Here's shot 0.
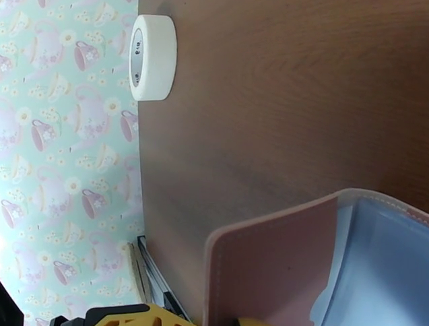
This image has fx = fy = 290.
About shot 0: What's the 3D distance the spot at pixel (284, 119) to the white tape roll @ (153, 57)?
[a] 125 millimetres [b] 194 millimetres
b
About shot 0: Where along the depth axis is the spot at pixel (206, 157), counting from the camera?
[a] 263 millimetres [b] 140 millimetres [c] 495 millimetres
a
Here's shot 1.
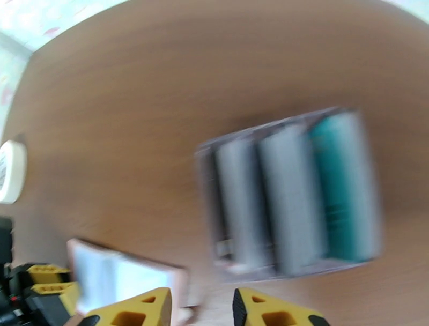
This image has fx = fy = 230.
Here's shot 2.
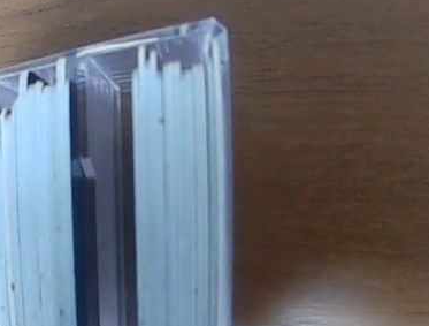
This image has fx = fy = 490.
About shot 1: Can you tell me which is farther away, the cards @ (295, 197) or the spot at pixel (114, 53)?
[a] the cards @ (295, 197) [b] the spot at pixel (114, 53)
b
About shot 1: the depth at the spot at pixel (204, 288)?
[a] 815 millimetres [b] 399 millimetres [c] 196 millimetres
c
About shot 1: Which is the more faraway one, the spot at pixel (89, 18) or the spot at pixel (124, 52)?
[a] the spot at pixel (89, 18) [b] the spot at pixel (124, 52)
a
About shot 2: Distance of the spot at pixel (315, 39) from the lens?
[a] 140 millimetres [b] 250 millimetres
a
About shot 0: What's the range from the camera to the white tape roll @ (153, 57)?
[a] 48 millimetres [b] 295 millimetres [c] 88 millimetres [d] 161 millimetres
b
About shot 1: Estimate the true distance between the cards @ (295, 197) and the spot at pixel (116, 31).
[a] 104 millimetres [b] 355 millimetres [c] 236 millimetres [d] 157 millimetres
b
